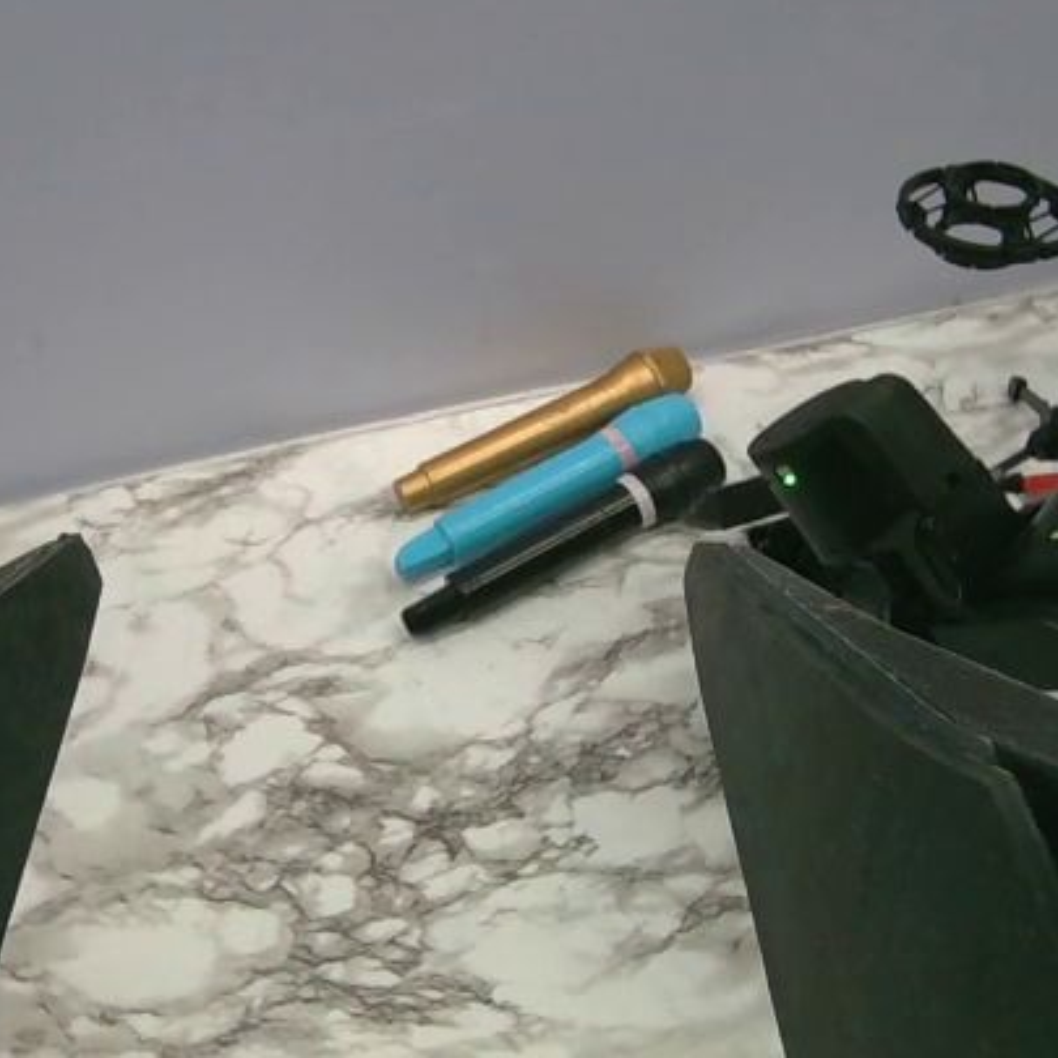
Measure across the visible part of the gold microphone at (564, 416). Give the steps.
Real span: about 23.0 cm
Edges: (398, 496), (685, 359)
Span in pixels = sqrt((685 - 398)^2 + (496 - 359)^2) = 318 px
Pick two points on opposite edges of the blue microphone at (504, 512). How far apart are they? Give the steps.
Real span: about 23.1 cm
Edges: (397, 573), (692, 406)
Span in pixels = sqrt((692 - 397)^2 + (573 - 406)^2) = 339 px
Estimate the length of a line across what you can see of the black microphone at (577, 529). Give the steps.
Real span: about 23.3 cm
Edges: (403, 617), (721, 458)
Span in pixels = sqrt((721 - 403)^2 + (617 - 458)^2) = 356 px
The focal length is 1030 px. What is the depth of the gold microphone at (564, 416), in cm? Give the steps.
Distance from the camera = focal length * real span / span in pixels = 1030 * 23.0 / 318 = 74.5 cm
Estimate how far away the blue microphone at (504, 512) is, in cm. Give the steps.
Distance from the camera = focal length * real span / span in pixels = 1030 * 23.1 / 339 = 70.2 cm
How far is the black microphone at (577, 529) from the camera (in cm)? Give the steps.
Distance from the camera = focal length * real span / span in pixels = 1030 * 23.3 / 356 = 67.4 cm
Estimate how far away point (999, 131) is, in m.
0.74
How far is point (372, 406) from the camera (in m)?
0.78
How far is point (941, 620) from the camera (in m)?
0.39
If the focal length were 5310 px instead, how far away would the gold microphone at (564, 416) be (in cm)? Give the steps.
Distance from the camera = focal length * real span / span in pixels = 5310 * 23.0 / 318 = 384.1 cm
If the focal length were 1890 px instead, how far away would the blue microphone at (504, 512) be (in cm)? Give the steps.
Distance from the camera = focal length * real span / span in pixels = 1890 * 23.1 / 339 = 128.8 cm
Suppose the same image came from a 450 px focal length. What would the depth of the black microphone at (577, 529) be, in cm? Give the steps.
Distance from the camera = focal length * real span / span in pixels = 450 * 23.3 / 356 = 29.5 cm
